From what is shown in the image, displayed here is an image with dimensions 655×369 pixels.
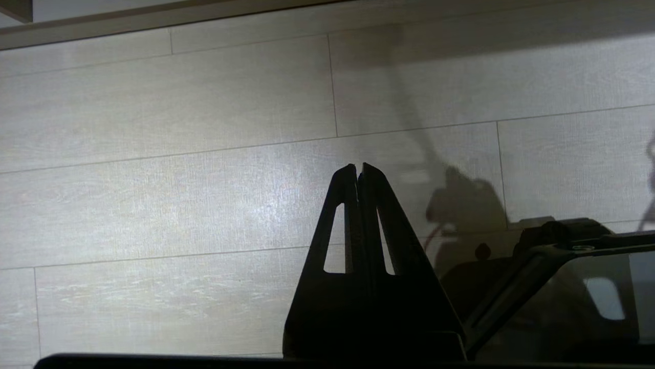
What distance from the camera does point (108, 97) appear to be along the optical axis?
0.662 m

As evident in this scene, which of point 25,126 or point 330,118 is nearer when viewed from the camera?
point 330,118

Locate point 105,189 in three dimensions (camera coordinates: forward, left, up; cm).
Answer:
(66.4, 44.7, -0.4)

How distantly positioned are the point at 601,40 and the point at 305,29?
1.699 feet

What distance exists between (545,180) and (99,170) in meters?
0.845

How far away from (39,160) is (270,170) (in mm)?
489

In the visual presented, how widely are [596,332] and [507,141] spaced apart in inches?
13.34

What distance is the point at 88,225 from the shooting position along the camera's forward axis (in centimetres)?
66.7

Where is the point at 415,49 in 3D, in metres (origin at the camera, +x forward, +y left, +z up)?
(0.604, -0.158, 0.249)

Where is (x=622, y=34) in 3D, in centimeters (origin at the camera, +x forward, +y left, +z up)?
(56.9, -50.3, 26.1)

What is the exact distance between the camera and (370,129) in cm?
61.2

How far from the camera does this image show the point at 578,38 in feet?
1.890

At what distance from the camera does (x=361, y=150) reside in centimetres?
61.4

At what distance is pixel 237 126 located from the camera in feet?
2.087

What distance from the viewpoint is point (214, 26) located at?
2.104ft

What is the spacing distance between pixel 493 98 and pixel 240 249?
0.537 metres

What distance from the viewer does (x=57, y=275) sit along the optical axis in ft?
2.211

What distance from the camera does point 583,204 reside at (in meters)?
0.576

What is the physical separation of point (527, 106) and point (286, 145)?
43.5 cm

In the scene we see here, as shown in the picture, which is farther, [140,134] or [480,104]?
[140,134]
